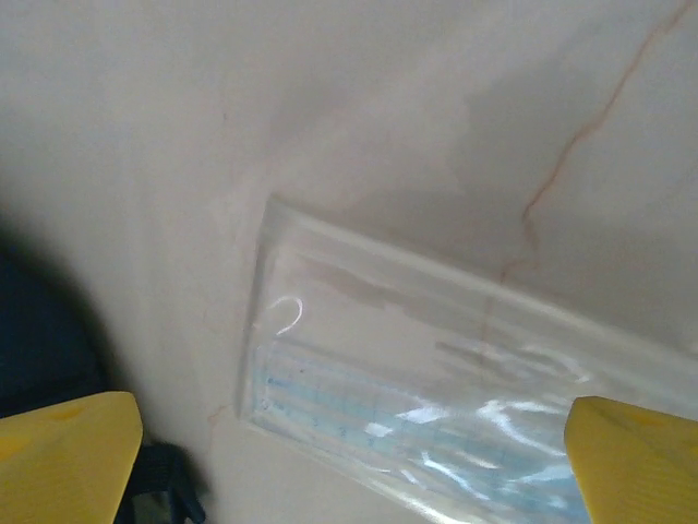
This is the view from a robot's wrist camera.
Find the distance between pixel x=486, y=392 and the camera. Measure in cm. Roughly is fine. 13 cm
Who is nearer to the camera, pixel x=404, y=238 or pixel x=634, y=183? pixel x=634, y=183
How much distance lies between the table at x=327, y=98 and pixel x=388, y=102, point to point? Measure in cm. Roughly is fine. 2 cm
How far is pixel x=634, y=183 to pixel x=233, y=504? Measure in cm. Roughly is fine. 19 cm
